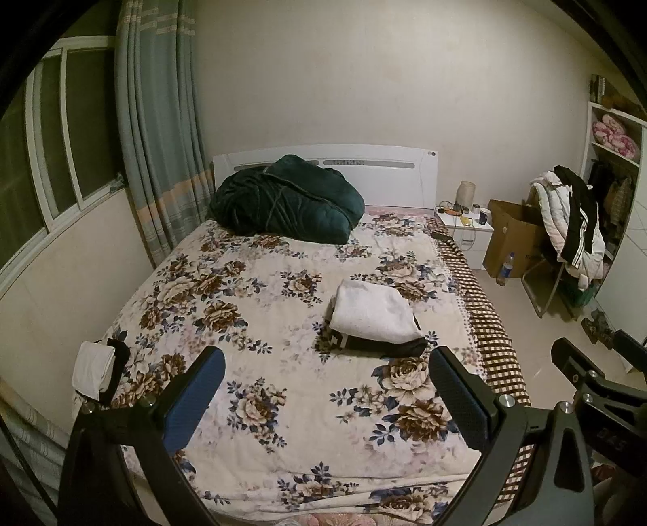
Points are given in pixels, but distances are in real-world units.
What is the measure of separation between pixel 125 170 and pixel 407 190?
76.39 inches

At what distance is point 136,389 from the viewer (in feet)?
2.017

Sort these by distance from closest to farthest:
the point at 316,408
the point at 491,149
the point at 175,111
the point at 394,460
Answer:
the point at 394,460 < the point at 316,408 < the point at 175,111 < the point at 491,149

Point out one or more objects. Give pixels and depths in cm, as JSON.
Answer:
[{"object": "floral quilt", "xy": [251, 324], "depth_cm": 89.8}, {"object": "dark green duvet", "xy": [283, 198], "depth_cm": 137.5}, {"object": "folded black garment", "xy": [380, 344], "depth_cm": 75.3}, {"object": "folded white garment", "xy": [372, 310], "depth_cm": 76.9}, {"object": "white headboard", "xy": [388, 174], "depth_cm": 170.2}]

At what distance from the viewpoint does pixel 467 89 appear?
1244 mm

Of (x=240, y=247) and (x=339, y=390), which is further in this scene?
(x=240, y=247)

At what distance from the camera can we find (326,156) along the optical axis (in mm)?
1675

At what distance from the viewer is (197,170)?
1.652 m

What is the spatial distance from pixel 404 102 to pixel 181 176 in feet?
5.593

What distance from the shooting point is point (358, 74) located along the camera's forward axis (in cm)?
131.5

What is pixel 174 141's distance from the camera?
51.28 inches

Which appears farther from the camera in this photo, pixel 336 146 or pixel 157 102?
pixel 336 146

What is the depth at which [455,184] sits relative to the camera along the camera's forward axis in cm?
173.3

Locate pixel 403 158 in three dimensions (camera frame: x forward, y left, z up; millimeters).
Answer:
(1633, -569, 881)

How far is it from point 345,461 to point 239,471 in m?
0.283

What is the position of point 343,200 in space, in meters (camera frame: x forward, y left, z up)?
(1.469, -0.100, 0.463)

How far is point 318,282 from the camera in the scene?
1.095 m

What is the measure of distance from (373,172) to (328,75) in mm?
822
